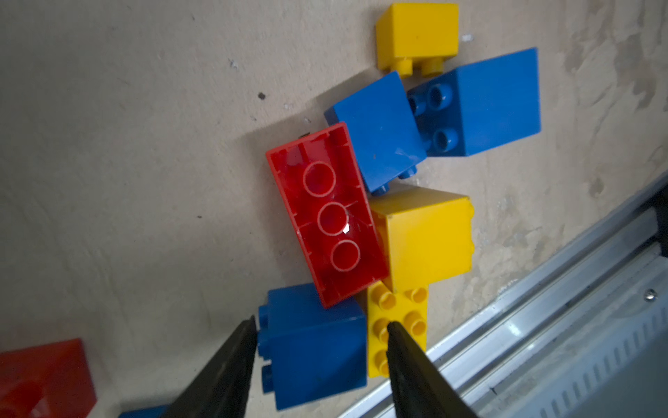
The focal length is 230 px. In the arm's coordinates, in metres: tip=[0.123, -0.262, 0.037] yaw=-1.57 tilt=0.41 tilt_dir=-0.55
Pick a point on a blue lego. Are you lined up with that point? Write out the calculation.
Blue lego: pixel (311, 340)
Spot straight below the gripper: (320, 337)
Gap right in the picture ≈ -0.004 m
Gap up in the picture ≈ 0.002 m
Picture right, in the arm's axes = (cos(yaw), sin(yaw)) = (cos(-1.57), sin(-1.57)) = (0.001, -1.000)
Picture up, in the arm's axes = (-sin(yaw), cos(yaw)) = (1.000, 0.001)
Move = gap right × picture right + gap up × picture up = -0.004 × (0.001, -1.000) + 0.002 × (1.000, 0.001) = (0.002, 0.004) m
Target = tip + move = (0.123, -0.262) + (0.002, 0.004) = (0.125, -0.258) m
Distance to move = √(0.002² + 0.004²) = 0.004 m
Lined up (within 0.02 m)? 0.004 < 0.02, so yes
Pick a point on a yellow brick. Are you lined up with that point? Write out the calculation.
Yellow brick: pixel (416, 28)
Spot straight below the gripper: (320, 337)
Gap right in the picture ≈ 0.043 m
Gap up in the picture ≈ 0.117 m
Picture right, in the arm's axes = (cos(yaw), sin(yaw)) = (cos(-1.57), sin(-1.57)) = (0.001, -1.000)
Picture up, in the arm's axes = (-sin(yaw), cos(yaw)) = (1.000, 0.001)
Move = gap right × picture right + gap up × picture up = 0.043 × (0.001, -1.000) + 0.117 × (1.000, 0.001) = (0.117, -0.043) m
Target = tip + move = (0.123, -0.262) + (0.117, -0.043) = (0.240, -0.305) m
Distance to move = √(0.117² + (-0.043)²) = 0.125 m
Lined up (within 0.02 m)? 0.125 ≥ 0.02, so no
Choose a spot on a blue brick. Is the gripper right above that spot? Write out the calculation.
Blue brick: pixel (376, 115)
Spot straight below the gripper: (320, 337)
Gap right in the picture ≈ 0.026 m
Gap up in the picture ≈ 0.084 m
Picture right, in the arm's axes = (cos(yaw), sin(yaw)) = (cos(-1.57), sin(-1.57)) = (0.001, -1.000)
Picture up, in the arm's axes = (-sin(yaw), cos(yaw)) = (1.000, 0.001)
Move = gap right × picture right + gap up × picture up = 0.026 × (0.001, -1.000) + 0.084 × (1.000, 0.001) = (0.084, -0.026) m
Target = tip + move = (0.123, -0.262) + (0.084, -0.026) = (0.207, -0.288) m
Distance to move = √(0.084² + (-0.026)²) = 0.088 m
Lined up (within 0.02 m)? 0.088 ≥ 0.02, so no
